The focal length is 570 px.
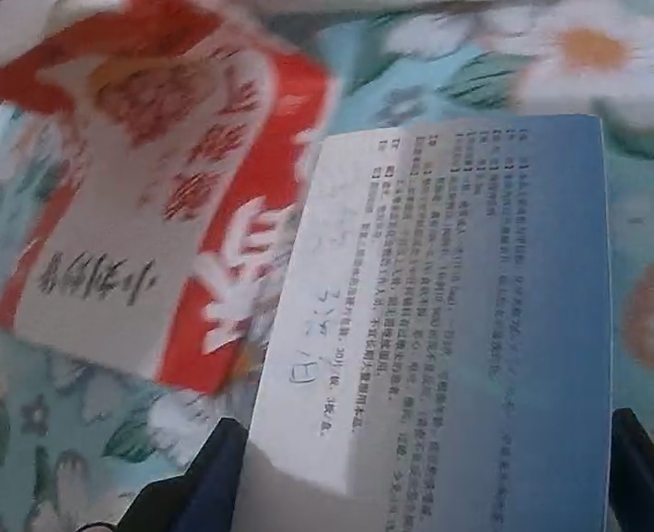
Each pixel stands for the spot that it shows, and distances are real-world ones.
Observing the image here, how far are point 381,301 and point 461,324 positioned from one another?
0.69 inches

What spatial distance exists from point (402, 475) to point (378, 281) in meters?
0.04

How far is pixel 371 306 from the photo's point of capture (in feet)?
0.37

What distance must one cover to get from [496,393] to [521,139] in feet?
0.18

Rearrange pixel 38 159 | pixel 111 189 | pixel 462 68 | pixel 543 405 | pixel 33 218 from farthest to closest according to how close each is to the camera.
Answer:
pixel 38 159
pixel 33 218
pixel 111 189
pixel 462 68
pixel 543 405

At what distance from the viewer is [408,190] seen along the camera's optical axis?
0.402 feet

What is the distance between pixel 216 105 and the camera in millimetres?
238

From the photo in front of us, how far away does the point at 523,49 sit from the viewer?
0.552 ft

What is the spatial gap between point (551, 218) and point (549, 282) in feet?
0.04

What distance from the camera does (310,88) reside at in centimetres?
21.1

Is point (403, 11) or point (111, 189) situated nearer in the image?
point (403, 11)

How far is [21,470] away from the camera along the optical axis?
0.20 m

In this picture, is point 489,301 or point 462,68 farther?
point 462,68

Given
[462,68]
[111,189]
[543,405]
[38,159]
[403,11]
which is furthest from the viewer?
[38,159]

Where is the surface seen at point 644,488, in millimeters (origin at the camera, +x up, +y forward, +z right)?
(-37, 78, 51)

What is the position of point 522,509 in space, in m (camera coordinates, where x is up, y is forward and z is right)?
(-0.041, 0.084, 0.031)

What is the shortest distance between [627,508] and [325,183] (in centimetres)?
9.7

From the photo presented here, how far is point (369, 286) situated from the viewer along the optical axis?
116mm

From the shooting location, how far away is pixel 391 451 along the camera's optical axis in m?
0.10

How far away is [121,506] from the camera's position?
0.546ft

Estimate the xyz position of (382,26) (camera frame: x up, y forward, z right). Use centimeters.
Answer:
(9.3, 20.7, 1.9)

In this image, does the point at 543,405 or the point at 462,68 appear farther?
the point at 462,68

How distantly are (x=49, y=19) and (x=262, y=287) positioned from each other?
0.11m
